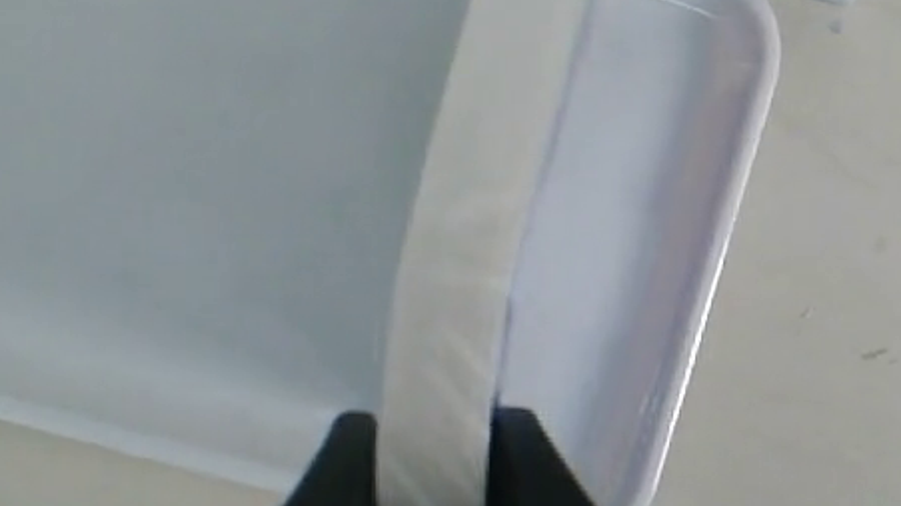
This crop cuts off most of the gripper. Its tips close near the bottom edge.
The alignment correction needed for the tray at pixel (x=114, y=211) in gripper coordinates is 9.3 cm left and 2.7 cm down.
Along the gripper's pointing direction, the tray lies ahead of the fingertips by 17.4 cm.
